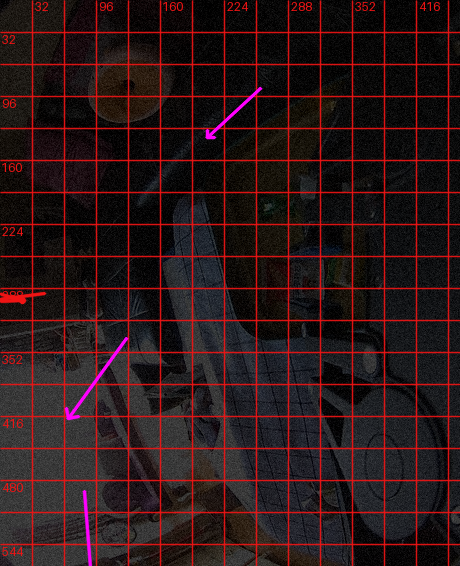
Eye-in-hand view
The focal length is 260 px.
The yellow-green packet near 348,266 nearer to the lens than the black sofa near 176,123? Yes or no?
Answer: yes
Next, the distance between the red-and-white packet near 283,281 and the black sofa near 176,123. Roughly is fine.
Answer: 0.76 meters
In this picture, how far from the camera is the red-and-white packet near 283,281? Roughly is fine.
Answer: 0.26 meters
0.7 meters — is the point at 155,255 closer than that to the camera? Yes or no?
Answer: no
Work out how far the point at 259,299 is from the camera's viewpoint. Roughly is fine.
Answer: 0.29 meters
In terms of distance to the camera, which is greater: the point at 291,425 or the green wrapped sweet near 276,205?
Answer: the point at 291,425
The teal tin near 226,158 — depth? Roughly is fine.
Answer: 0.27 meters
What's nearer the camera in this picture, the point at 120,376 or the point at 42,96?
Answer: the point at 42,96
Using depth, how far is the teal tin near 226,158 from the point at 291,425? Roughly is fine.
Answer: 0.32 meters
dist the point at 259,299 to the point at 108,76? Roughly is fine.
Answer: 0.92 meters
